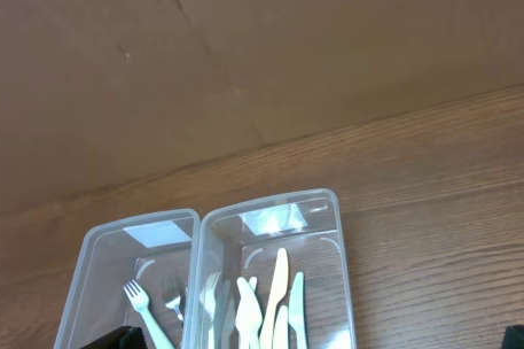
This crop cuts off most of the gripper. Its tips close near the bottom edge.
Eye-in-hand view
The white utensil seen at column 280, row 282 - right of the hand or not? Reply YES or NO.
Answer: NO
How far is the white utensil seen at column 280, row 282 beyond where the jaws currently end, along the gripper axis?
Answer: 356 millimetres
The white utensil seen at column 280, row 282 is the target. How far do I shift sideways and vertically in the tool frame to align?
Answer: 56 millimetres left; 243 millimetres down
